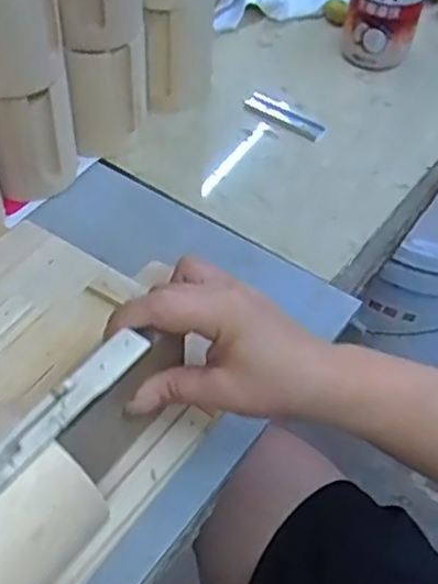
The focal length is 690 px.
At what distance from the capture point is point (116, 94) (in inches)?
22.14

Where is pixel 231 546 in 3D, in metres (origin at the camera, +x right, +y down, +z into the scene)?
(0.010, 0.199, 0.524)

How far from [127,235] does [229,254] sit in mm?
85

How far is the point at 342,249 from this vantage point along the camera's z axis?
21.63 inches

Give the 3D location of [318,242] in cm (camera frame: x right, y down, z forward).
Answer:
(7.8, -3.8, 55.2)

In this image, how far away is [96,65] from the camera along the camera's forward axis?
534 mm

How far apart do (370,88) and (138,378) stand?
440 millimetres

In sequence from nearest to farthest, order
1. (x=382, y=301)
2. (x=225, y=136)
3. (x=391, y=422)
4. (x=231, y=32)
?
(x=391, y=422) < (x=225, y=136) < (x=231, y=32) < (x=382, y=301)

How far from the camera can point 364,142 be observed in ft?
2.053

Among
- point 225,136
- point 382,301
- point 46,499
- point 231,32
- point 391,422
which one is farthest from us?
point 382,301

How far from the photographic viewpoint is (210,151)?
0.616m

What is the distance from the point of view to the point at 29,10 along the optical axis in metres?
0.459

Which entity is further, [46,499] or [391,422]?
[391,422]

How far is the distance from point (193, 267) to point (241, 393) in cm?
7.7

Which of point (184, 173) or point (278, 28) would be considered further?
point (278, 28)

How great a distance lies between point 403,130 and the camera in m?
0.631

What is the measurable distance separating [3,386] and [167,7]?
34.0cm

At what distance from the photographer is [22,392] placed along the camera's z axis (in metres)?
0.418

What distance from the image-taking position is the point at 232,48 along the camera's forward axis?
71.2 centimetres

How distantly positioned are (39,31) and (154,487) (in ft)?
1.033

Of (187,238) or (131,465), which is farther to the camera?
(187,238)

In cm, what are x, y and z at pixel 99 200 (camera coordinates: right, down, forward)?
(-9.8, -7.5, 56.7)

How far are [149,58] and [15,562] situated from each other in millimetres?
441
